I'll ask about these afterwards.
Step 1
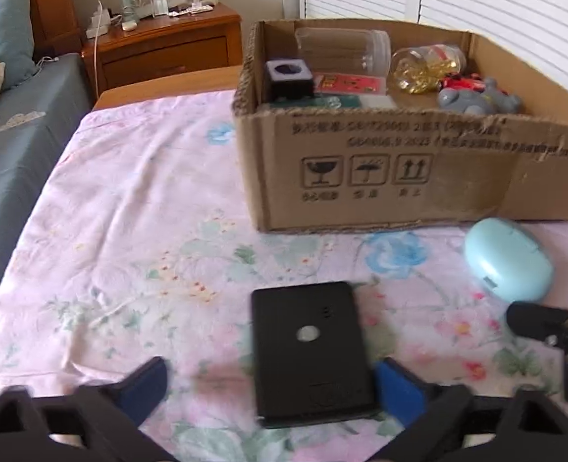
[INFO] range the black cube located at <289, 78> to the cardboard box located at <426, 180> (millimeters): 104
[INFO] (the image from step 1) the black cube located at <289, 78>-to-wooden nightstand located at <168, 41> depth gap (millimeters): 720
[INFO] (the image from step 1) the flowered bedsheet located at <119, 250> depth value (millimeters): 211
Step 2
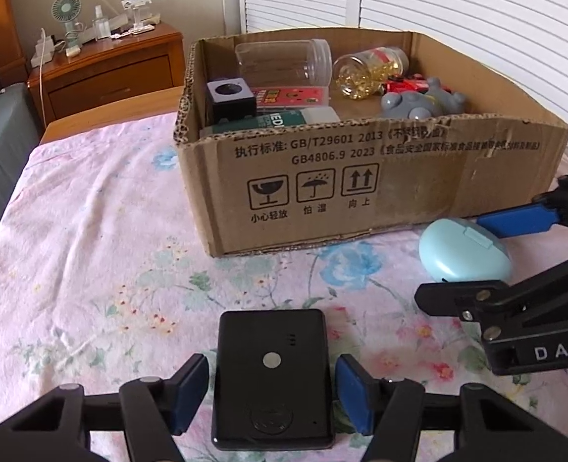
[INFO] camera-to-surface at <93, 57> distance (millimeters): 863
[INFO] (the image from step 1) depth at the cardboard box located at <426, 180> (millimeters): 188
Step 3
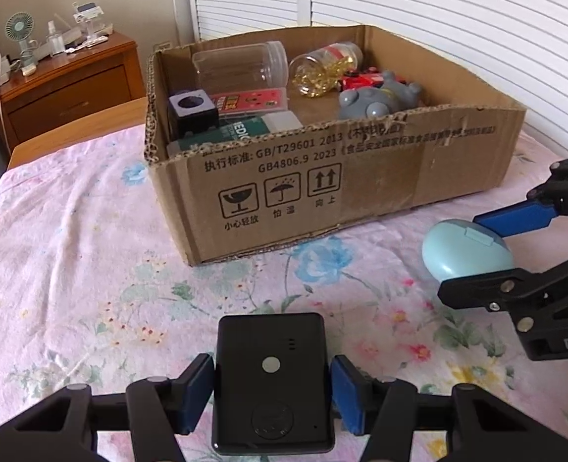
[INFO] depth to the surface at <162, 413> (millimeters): 76
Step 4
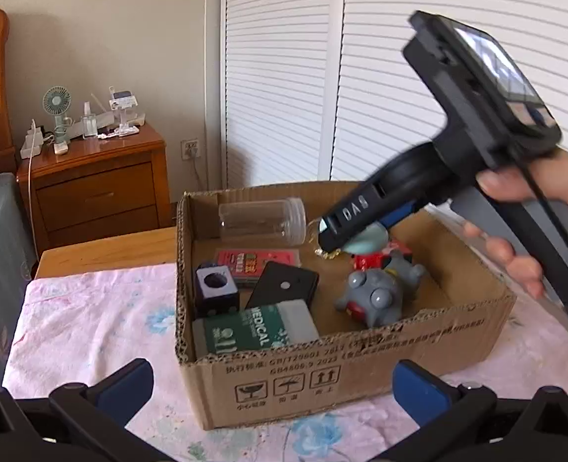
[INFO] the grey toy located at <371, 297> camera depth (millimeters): 287
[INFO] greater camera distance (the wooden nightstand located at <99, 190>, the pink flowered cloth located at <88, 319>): wooden nightstand
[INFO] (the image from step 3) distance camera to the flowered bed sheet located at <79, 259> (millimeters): 226
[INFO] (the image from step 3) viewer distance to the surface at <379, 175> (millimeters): 213
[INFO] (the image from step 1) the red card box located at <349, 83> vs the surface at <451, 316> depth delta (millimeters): 134
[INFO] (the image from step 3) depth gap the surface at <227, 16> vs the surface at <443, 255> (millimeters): 901
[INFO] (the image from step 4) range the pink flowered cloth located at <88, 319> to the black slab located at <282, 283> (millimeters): 192
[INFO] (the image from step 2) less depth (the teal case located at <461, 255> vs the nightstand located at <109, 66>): teal case
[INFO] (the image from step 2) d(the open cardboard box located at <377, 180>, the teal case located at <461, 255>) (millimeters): 61
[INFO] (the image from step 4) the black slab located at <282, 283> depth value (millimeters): 327
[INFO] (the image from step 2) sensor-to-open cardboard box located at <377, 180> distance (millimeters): 193
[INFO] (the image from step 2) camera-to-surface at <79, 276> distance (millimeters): 203
